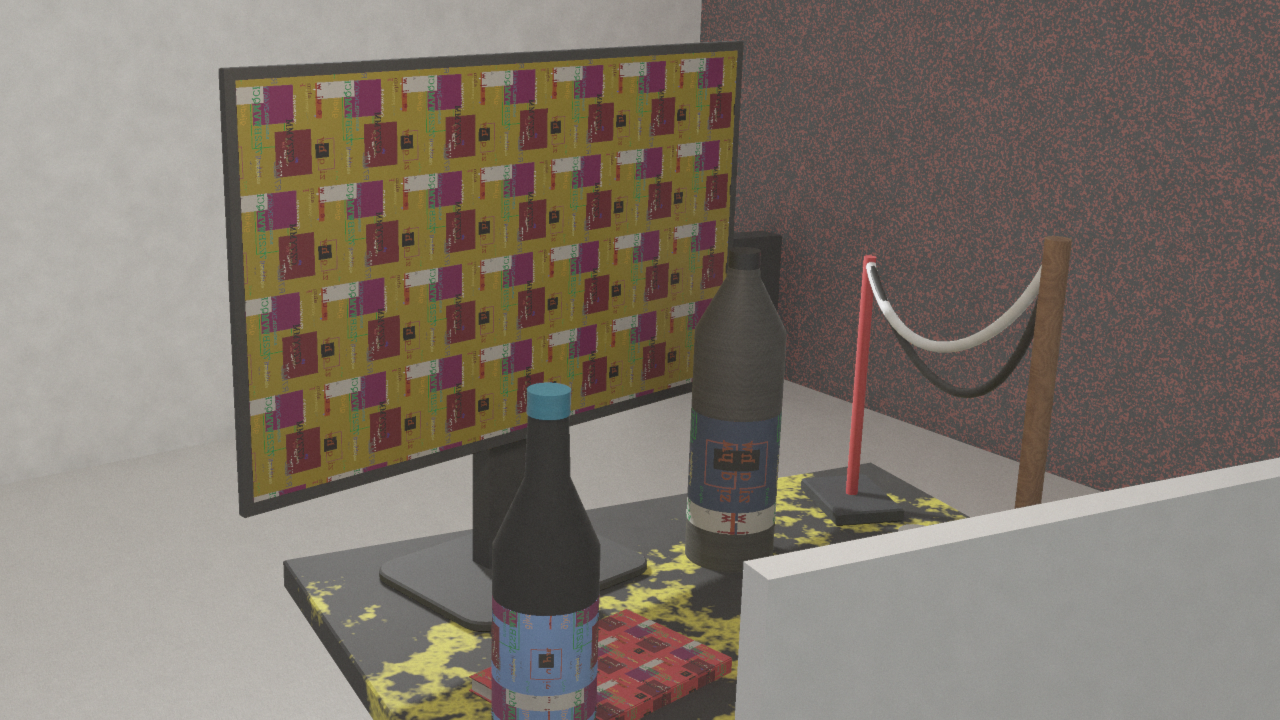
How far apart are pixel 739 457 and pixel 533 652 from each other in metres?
0.44

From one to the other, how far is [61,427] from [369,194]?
2710 millimetres

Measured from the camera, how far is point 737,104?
1.52 meters

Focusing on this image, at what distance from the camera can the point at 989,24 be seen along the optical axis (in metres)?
3.82

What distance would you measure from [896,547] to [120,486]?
3238 millimetres

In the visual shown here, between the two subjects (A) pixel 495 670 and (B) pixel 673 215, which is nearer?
(A) pixel 495 670

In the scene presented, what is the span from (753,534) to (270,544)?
6.814 ft

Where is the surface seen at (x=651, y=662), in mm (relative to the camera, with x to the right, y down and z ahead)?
(10, 253, 1258)

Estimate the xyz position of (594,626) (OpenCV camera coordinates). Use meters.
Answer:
(-0.032, 0.188, 1.060)

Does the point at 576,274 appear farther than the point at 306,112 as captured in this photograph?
Yes

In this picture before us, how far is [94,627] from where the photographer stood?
2.91 metres

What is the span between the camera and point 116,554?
3.23 m

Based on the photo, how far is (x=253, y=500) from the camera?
3.982ft

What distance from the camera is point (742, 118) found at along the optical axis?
14.967 ft

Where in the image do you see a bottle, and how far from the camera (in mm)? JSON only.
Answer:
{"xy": [545, 580], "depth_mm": 1023}

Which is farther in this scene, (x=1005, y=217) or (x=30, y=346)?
(x=1005, y=217)

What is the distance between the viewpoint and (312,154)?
1.18 metres

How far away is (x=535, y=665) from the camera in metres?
1.04
